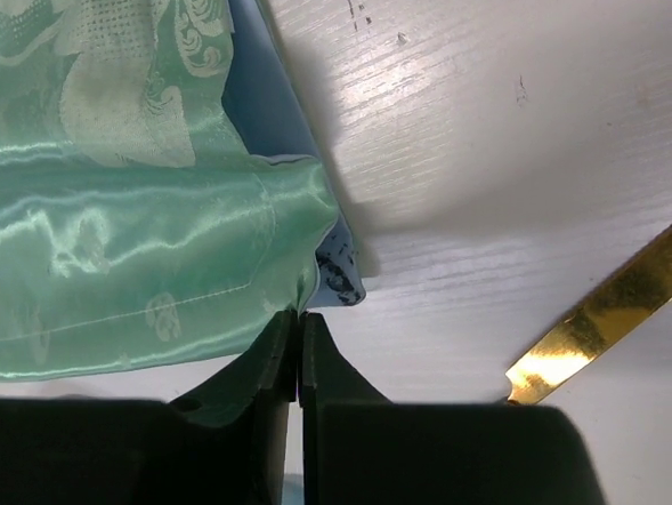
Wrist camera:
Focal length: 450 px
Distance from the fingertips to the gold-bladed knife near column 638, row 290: 0.11 metres.
